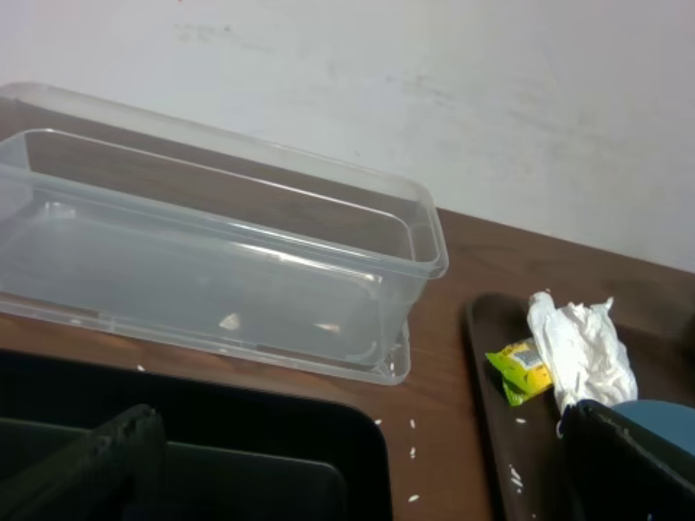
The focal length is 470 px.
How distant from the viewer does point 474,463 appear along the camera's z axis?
11.57 inches

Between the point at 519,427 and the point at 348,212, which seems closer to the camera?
the point at 519,427

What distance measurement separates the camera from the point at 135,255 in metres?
0.283

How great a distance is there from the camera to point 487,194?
2.027 feet

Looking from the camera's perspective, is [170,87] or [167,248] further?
[170,87]

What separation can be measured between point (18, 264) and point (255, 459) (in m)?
0.192

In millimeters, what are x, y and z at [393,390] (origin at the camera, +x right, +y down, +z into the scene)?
(32, 91, 330)

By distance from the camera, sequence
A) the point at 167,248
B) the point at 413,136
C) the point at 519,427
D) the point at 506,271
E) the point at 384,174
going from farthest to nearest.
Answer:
the point at 413,136 → the point at 506,271 → the point at 384,174 → the point at 519,427 → the point at 167,248

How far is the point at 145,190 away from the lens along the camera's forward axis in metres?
0.390

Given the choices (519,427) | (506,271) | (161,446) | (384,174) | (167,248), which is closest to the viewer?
(161,446)

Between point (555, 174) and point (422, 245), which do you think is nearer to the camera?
point (422, 245)

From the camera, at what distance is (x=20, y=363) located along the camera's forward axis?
230mm

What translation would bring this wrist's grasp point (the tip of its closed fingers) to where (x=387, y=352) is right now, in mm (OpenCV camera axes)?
(27, 32, 241)

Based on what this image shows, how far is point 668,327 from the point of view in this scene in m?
0.511

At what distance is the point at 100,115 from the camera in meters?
0.362

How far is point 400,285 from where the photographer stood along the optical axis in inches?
11.49

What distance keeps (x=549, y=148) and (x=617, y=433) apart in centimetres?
57.7

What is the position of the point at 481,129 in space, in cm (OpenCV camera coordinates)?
(16.6, -16.2, 57.5)

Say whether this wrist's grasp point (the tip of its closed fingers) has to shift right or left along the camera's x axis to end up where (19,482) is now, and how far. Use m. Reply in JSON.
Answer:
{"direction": "left", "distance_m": 0.048}

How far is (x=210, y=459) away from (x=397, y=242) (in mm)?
216

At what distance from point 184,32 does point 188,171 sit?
23.9cm

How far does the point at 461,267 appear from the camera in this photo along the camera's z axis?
50.7 cm

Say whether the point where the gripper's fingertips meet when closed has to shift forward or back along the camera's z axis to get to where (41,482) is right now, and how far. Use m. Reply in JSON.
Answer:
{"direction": "back", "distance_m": 0.028}

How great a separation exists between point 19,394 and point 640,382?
46.2 centimetres

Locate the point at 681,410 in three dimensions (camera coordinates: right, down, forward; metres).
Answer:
(0.225, 0.101, 0.307)

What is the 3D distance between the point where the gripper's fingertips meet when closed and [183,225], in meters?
0.201

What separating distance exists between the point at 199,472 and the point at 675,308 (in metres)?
0.571
